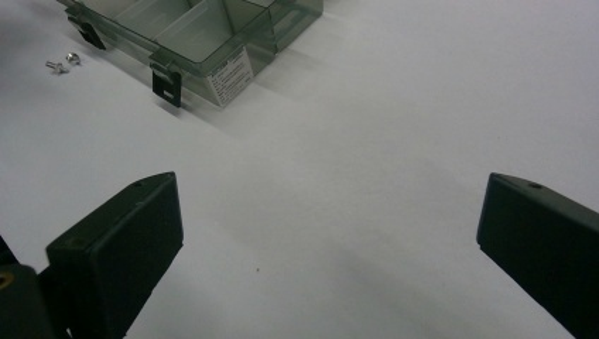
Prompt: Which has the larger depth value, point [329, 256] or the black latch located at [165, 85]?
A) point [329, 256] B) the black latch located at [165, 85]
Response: B)

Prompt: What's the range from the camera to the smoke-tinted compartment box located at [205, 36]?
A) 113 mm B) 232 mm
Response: B)

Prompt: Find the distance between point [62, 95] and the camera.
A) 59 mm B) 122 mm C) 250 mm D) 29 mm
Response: C)

